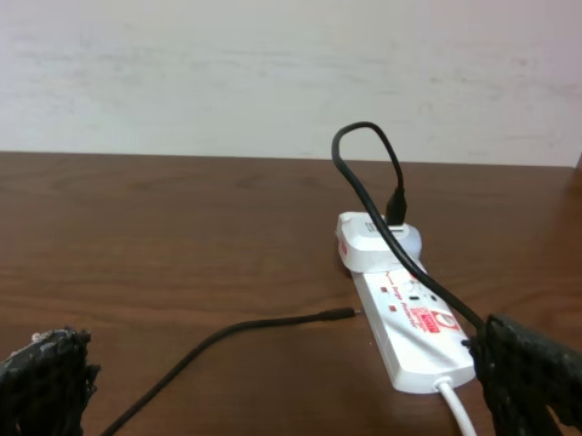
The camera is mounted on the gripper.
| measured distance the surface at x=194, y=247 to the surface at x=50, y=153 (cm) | 33.9 |
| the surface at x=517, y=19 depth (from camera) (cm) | 54.8 |
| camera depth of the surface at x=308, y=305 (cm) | 34.4 |
